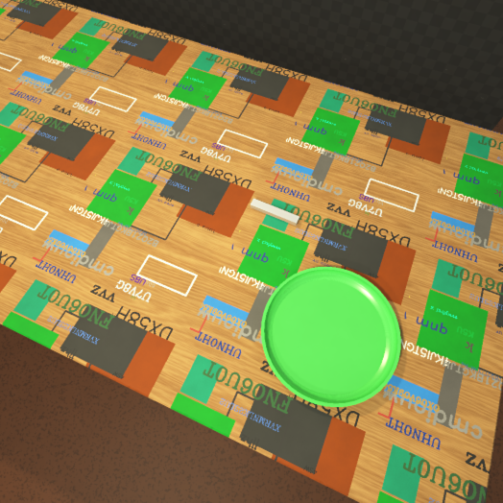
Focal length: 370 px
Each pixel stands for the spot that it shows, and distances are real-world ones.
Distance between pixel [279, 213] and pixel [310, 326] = 15.8 cm
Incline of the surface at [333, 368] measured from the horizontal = 0 degrees
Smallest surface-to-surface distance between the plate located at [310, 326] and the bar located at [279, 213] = 7.0 cm
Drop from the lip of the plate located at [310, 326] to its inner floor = 1.2 cm
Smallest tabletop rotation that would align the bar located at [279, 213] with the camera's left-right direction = 26 degrees
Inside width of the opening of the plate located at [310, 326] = 15.4 cm
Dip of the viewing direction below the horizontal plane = 66 degrees
